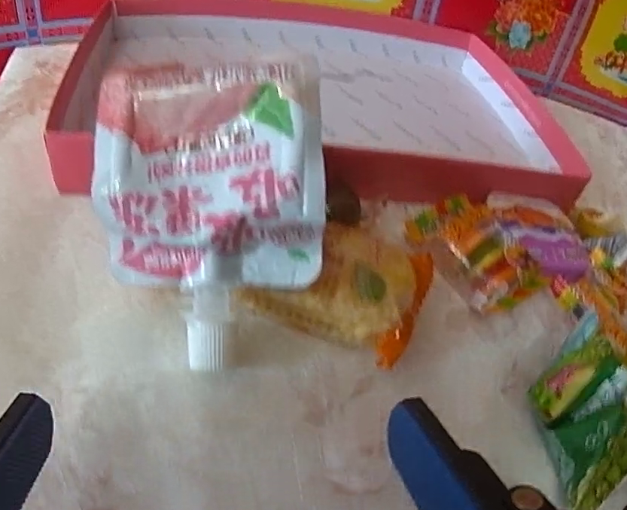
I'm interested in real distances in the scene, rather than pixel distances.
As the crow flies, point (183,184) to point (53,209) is 8.0 cm.
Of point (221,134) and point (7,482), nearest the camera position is point (7,482).
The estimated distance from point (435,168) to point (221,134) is 10.6 cm.
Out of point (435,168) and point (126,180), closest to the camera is point (126,180).
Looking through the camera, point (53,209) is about 16.9 cm away.
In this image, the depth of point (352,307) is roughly 14.4 cm.
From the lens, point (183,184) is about 12.9 cm away.
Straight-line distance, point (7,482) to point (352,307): 10.8 cm.
